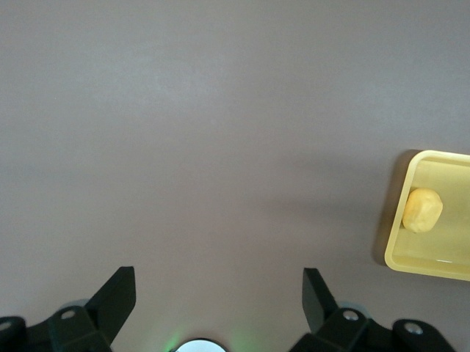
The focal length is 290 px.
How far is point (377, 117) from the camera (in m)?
0.556
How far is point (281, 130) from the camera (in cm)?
57.4
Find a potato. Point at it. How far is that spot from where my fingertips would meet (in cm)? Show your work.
Where the fingertips would meet: pixel (219, 286), depth ≈ 16.4 cm
Potato: pixel (423, 208), depth ≈ 54.4 cm
Ahead = object depth − fingertip depth = 54.4 − 16.4 = 38.0 cm
Right of the fingertips ≈ 36.9 cm
Down from the fingertips ≈ -0.5 cm
Straight-line distance = √(ahead² + right² + down²) = √(38.0² + 36.9² + (-0.5)²) = 53.0 cm
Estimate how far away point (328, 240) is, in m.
0.613
